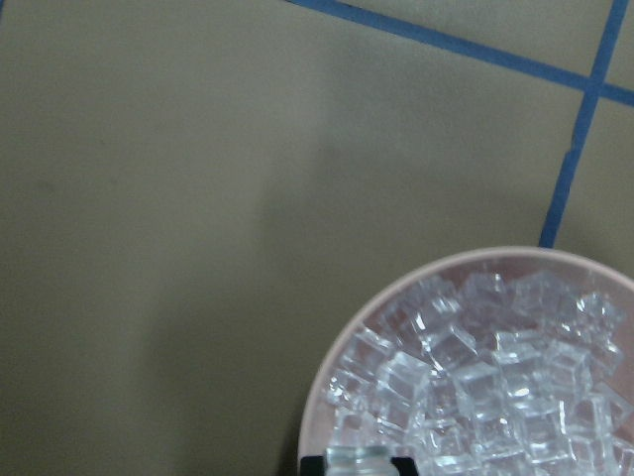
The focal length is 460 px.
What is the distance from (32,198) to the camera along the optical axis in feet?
1.03

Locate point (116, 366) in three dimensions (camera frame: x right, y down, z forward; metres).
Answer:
(-0.139, 0.089, 0.314)

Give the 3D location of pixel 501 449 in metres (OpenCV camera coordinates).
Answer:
(0.097, 0.113, 0.242)

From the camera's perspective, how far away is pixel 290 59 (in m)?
0.31

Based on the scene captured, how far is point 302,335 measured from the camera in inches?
12.21

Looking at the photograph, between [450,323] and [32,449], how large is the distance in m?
0.30

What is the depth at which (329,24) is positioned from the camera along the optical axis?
30.8 cm

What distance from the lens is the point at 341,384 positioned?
0.823ft

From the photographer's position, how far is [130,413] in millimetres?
314

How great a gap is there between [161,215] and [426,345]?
192mm

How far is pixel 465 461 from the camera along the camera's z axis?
245 millimetres

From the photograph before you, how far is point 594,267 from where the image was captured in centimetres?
20.6

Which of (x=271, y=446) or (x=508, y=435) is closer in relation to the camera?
(x=508, y=435)

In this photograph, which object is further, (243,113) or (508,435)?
(243,113)

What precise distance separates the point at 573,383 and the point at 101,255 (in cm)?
29.8

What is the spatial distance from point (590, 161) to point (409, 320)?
17.3 centimetres

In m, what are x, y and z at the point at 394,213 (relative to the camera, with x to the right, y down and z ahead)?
(0.051, -0.015, 0.308)

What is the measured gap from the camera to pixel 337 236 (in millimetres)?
309

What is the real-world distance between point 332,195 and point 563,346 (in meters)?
0.16

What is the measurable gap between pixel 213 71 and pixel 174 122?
0.04 m
